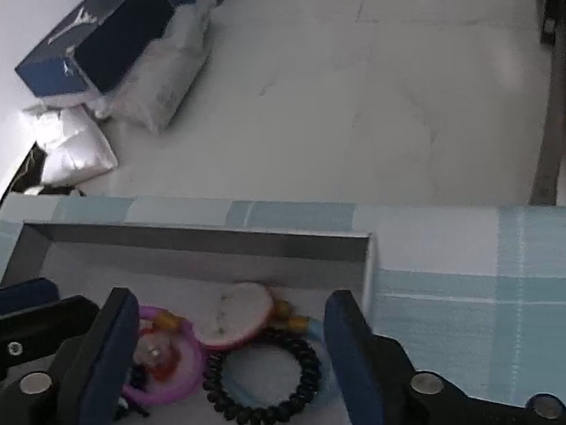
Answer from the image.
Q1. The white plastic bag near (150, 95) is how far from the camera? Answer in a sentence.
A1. The white plastic bag near (150, 95) is at a depth of 90.4cm.

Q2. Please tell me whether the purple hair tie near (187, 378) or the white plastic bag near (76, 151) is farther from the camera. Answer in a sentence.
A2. Checking the purple hair tie near (187, 378) against the white plastic bag near (76, 151), the farther from the camera turns out to be the white plastic bag.

